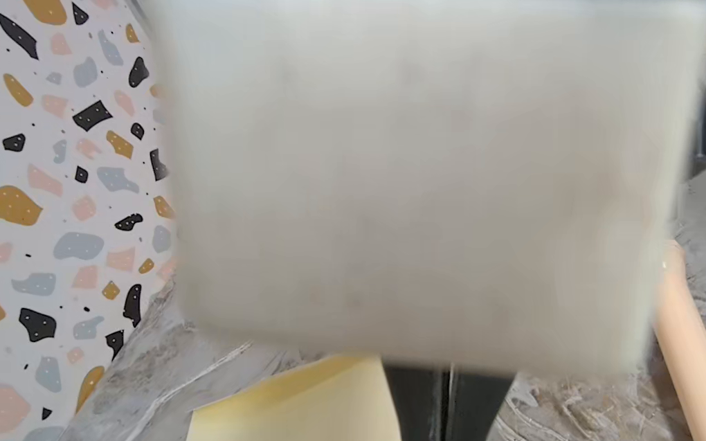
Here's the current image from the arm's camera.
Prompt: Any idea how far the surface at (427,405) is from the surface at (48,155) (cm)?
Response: Around 66.6 cm.

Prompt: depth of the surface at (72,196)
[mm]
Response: Its depth is about 656 mm.

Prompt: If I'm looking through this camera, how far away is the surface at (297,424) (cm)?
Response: 43.1 cm, roughly.

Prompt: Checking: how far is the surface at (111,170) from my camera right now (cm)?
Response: About 70.7 cm from the camera.

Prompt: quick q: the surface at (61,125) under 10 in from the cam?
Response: nope

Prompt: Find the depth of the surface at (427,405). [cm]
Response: Depth: 9.8 cm.

